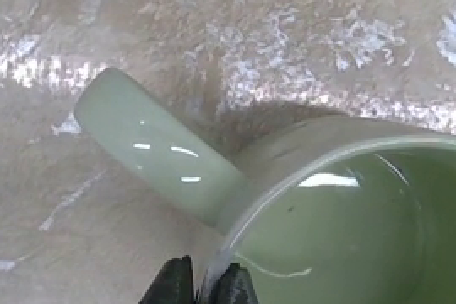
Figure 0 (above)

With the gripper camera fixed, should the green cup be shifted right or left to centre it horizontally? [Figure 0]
Left.

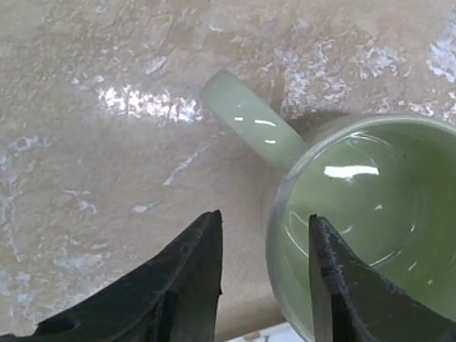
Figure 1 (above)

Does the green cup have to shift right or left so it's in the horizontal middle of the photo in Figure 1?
Left.

